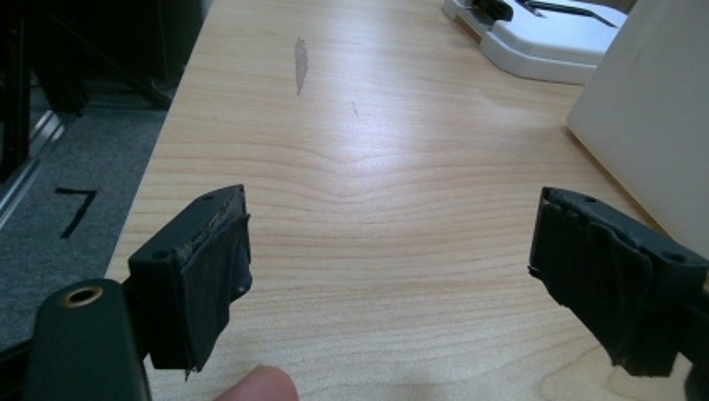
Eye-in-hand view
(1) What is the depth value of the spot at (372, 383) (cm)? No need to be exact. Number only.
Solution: 13
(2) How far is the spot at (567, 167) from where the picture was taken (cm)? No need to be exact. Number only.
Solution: 26
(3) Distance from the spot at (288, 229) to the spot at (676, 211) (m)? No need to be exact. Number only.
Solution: 0.22
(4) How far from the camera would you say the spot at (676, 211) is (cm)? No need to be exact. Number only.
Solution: 21
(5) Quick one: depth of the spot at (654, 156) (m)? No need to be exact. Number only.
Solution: 0.22
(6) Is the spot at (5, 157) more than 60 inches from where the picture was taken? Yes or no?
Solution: no
